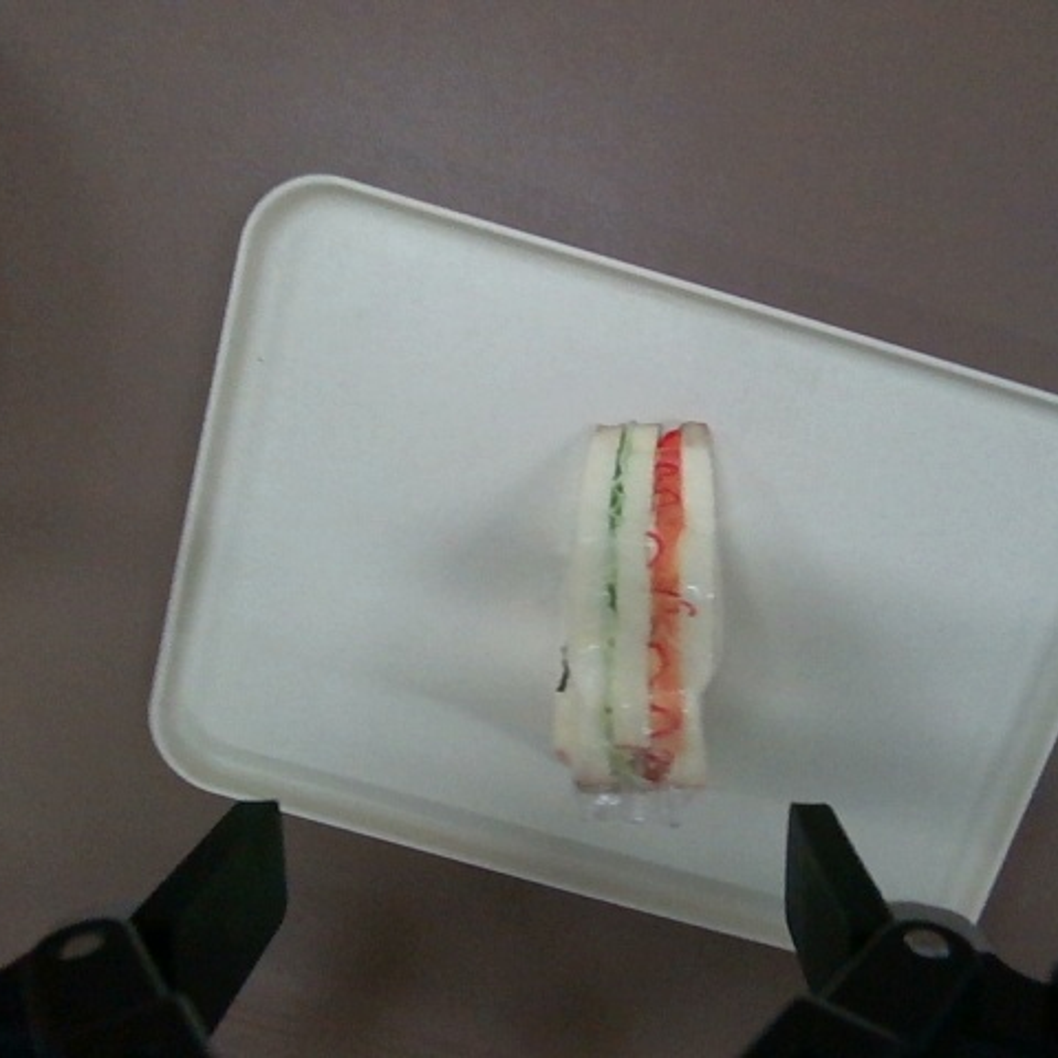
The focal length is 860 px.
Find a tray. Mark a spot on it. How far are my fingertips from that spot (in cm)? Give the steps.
Where the fingertips would meet: at (542, 814), depth ~ 16.3 cm
Tray: at (935, 523), depth ~ 35.6 cm
Ahead = object depth - fingertip depth = 35.6 - 16.3 = 19.3 cm
Right of the fingertips ~ 15.0 cm
Down from the fingertips ~ -5.9 cm
Distance = sqrt(ahead**2 + right**2 + down**2) = sqrt(19.3**2 + 15.0**2 + (-5.9)**2) = 25.1 cm
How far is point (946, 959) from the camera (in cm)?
10.0
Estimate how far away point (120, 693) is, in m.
0.382
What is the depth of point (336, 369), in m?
0.350
